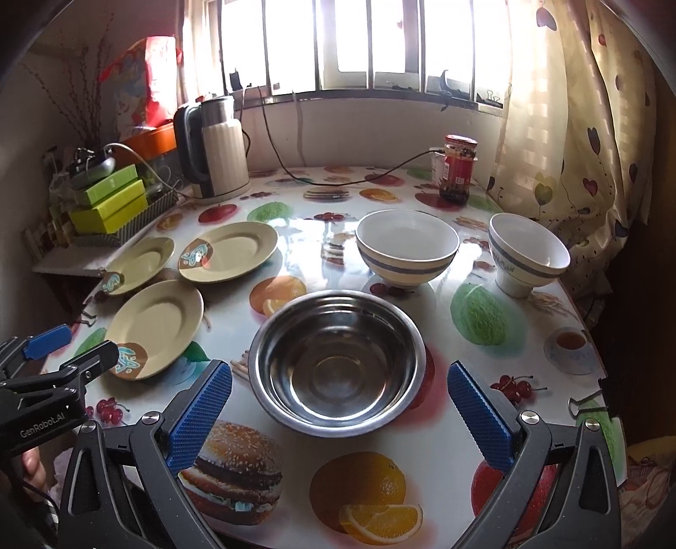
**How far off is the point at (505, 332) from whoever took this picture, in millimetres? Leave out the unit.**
228

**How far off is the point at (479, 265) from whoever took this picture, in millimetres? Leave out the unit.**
312

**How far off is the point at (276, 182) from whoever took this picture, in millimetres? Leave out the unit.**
590

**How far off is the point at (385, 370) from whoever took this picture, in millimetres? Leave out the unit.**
201

